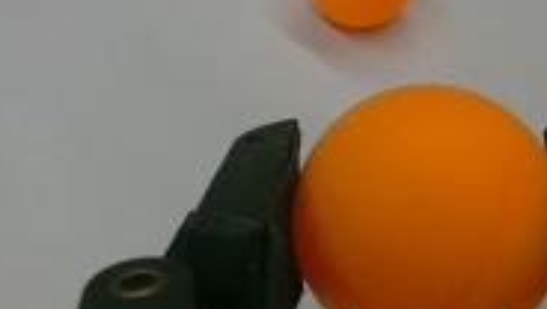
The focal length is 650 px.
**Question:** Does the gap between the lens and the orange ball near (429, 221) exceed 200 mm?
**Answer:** No.

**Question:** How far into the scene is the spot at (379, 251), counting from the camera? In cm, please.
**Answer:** 7.5 cm.

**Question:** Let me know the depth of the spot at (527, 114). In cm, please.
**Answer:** 21.5 cm.

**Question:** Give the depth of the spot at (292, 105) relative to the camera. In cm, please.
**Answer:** 22.0 cm.

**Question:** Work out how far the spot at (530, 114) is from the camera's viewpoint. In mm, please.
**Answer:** 215 mm.

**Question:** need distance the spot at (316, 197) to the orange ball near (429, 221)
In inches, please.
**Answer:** 0.6 in.

